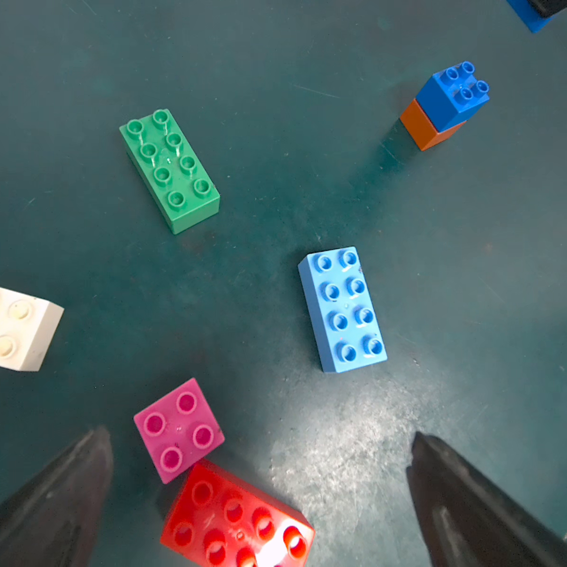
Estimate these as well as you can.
how far sideways is the long red brick at x=234, y=519 from the tool tip
Answer:
left 1.2 centimetres
To have my jaws aim straight at the long green brick at x=171, y=170, which way in my camera view: up or down?
Answer:
up
how far from the long light blue brick at x=342, y=308 are the gripper tips right now
Answer:
9.7 centimetres
Which lies nearer to the arm's fingertips, the pink brick at x=179, y=429 or the cream brick at x=6, y=326?
Answer:
the pink brick
how far up or down should you move the gripper, in its own frame, to line up on the long red brick at x=234, y=519?
Answer:
down 6.2 centimetres
In this picture, the long green brick at x=171, y=170 is left of the gripper or right?
Answer:
left
how far in front of the tool tip is the long green brick at x=171, y=170, along the approach
Answer:
12.0 centimetres
